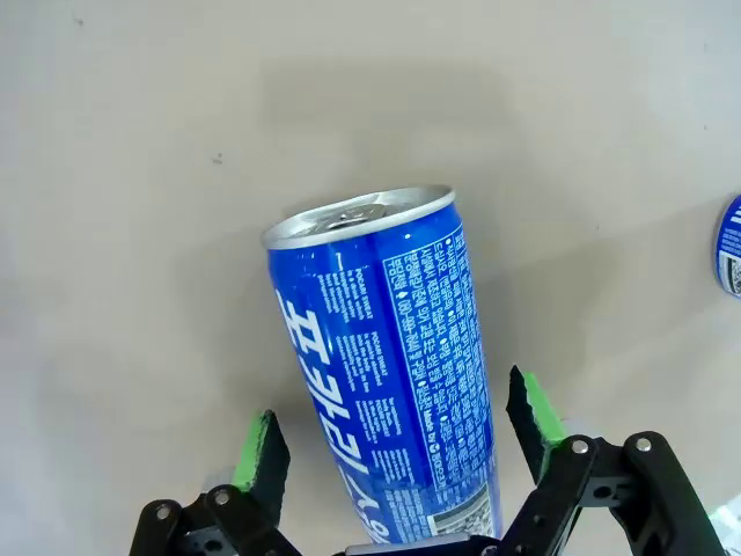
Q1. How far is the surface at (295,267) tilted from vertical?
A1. 52 degrees

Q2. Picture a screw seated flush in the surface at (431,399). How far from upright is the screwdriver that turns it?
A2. 15 degrees

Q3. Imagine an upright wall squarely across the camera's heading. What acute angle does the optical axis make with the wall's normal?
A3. 73 degrees

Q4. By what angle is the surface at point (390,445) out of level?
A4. 14 degrees

